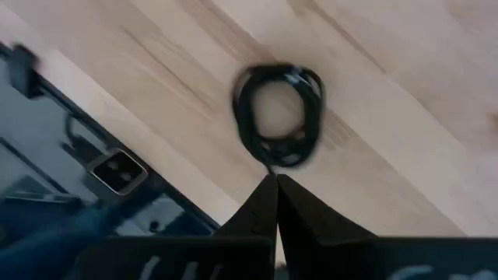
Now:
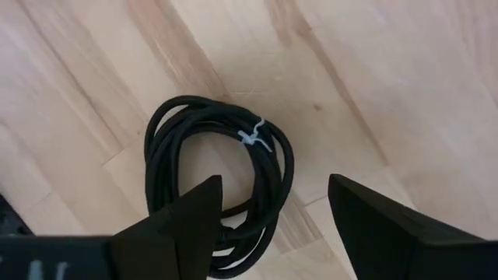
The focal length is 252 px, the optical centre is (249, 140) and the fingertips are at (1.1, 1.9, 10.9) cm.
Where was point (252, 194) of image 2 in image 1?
[302, 115]
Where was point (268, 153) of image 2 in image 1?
[308, 86]
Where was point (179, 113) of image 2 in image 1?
[248, 80]
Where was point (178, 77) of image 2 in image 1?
[238, 55]
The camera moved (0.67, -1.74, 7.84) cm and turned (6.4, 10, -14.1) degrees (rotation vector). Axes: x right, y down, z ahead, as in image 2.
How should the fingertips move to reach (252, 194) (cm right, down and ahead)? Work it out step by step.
In image 1: (302, 115)
Lens distortion: small
With the camera's turn undone = (302, 115) rotated by (-6.4, -10, 14.1) degrees = (259, 151)
Parallax in y = 151 - 194 = -43 px
Pixels from centre = 151 - 140 = 11 px
Depth = (focal length * move down - pixels from centre * move ahead) / parallax = (252 * (-1.74) - 11 * 7.84) / (-43) = (-438.48 - 86.24) / (-43) = -524.72 / (-43) = 12.2 cm
Right of the camera = (x - centre x) * depth / focal length = (252 - 249) * 12.2 / 252 = 0.1 cm
Down from the camera = (y - centre y) * depth / focal length = (194 - 140) * 12.2 / 252 = 2.6 cm
Offset = (right, down, depth) - fingertips = (0.1, 2.6, 12.2) - (1.1, 1.9, 10.9) = (-1.0, 0.7, 1.3) cm
Between the fingers? maybe
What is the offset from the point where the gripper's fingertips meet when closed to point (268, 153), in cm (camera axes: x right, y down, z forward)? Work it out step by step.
In image 1: (308, 86)
Lens distortion: small
With the camera's turn undone = (308, 86) rotated by (-6.4, -10, 14.1) degrees = (270, 126)
Parallax in y = 126 - 153 = -27 px
Pixels from centre = 126 - 140 = -14 px
Depth = (focal length * move down - pixels from centre * move ahead) / parallax = (252 * (-1.74) - (-14) * 7.84) / (-27) = (-438.48 - (-109.76)) / (-27) = -328.72 / (-27) = 12.2 cm
Right of the camera = (x - centre x) * depth / focal length = (268 - 249) * 12.2 / 252 = 0.9 cm
Down from the camera = (y - centre y) * depth / focal length = (153 - 140) * 12.2 / 252 = 0.6 cm
Offset = (right, down, depth) - fingertips = (0.9, 0.6, 12.2) - (1.1, 1.9, 10.9) = (-0.2, -1.3, 1.3) cm
Between the fingers? no
